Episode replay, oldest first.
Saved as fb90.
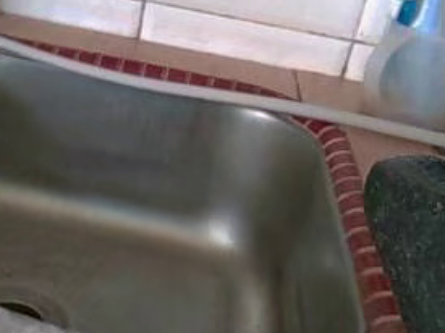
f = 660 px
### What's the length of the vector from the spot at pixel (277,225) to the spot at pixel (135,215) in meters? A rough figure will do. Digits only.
0.14

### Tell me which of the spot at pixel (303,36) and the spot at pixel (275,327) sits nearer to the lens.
spot at pixel (275,327)

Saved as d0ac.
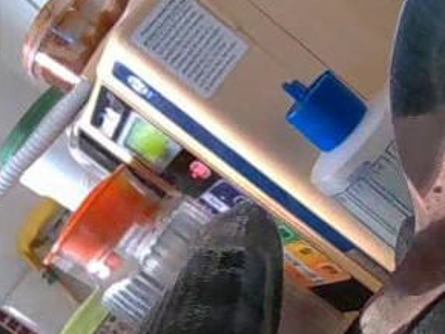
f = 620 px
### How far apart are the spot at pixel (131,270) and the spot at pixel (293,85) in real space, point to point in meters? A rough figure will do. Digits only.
0.17

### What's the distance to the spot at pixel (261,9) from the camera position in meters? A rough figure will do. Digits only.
0.34

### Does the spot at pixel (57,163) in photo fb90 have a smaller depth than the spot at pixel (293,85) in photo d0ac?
No

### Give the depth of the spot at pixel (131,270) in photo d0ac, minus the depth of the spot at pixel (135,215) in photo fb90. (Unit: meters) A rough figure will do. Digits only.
-0.20

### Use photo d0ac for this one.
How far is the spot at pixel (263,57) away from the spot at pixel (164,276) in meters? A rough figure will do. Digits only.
0.15

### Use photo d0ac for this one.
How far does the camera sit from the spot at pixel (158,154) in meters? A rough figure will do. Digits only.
0.39

